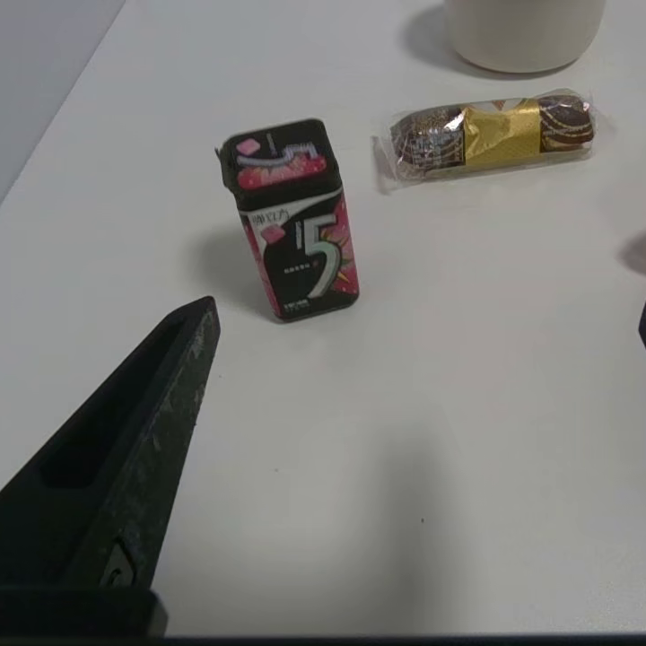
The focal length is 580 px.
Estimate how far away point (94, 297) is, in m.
0.295
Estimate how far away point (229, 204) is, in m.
0.331
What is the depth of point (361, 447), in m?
0.233
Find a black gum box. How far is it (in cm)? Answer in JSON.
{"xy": [278, 160], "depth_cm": 22.2}
